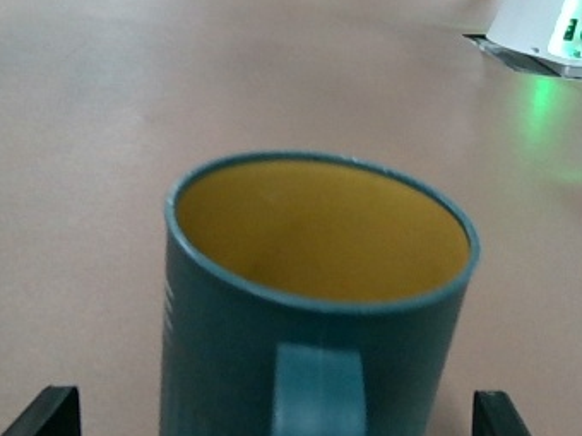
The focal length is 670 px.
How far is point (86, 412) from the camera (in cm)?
21.9
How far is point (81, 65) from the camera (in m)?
0.566
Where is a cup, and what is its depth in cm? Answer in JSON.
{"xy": [320, 267], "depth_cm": 21.1}
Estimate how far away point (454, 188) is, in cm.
43.4
